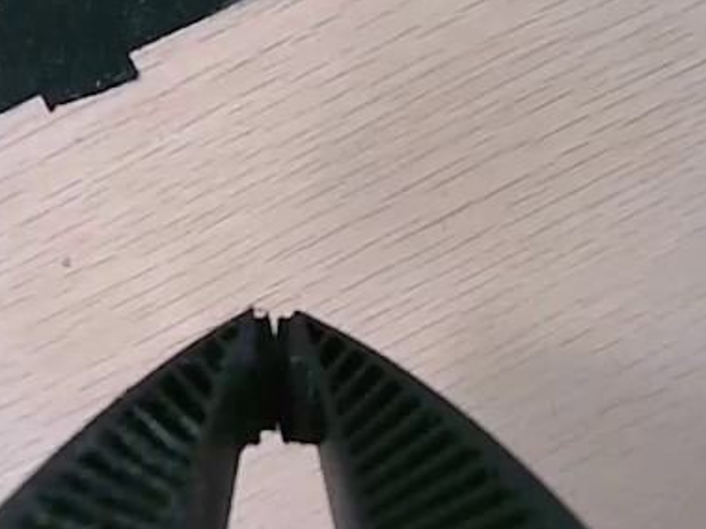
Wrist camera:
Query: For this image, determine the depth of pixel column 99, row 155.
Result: Approximately 162 millimeters.
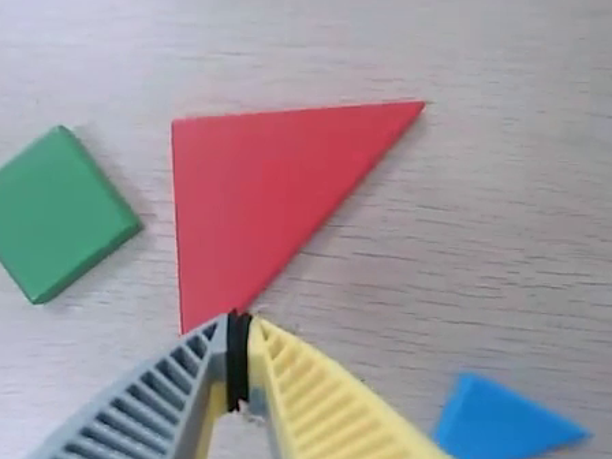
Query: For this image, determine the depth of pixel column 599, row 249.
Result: Approximately 176 millimeters.
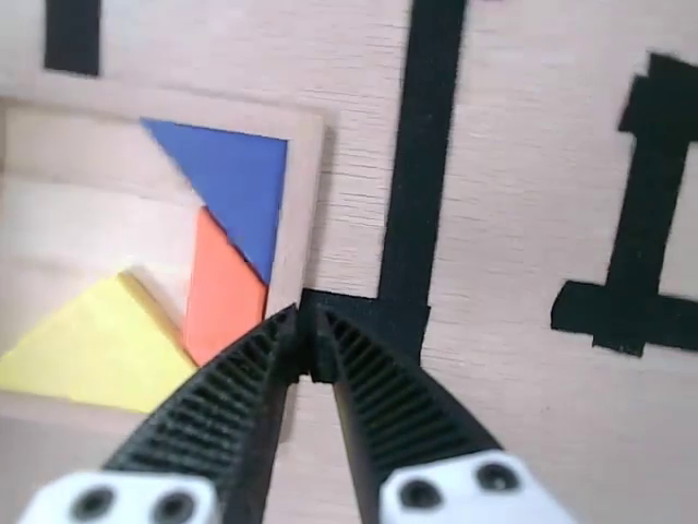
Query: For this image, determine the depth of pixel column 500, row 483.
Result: Approximately 79 millimeters.
